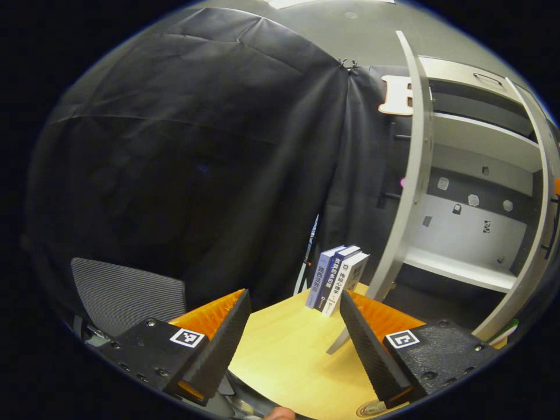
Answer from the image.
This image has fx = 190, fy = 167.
Prompt: How far away does the surface at (372,240) sit from the point where this was shot?
Response: The camera is 0.759m from the surface at (372,240).

Prompt: Straight-line distance, the surface at (204,329) to the surface at (372,240)?
Response: ~0.827m

Prompt: What's the spatial distance between the surface at (424,278) and the surface at (234,216)?
Response: About 0.711m apart.

Prompt: Say which is more distant from the camera: the surface at (298,265) or the surface at (268,235).
Response: The surface at (298,265) is farther.

Prompt: Report the depth value at the surface at (175,200).
Response: The depth is 0.447m.

Prompt: Estimate the true distance between the surface at (268,235) and the surface at (298,265).
Response: Around 0.296m.

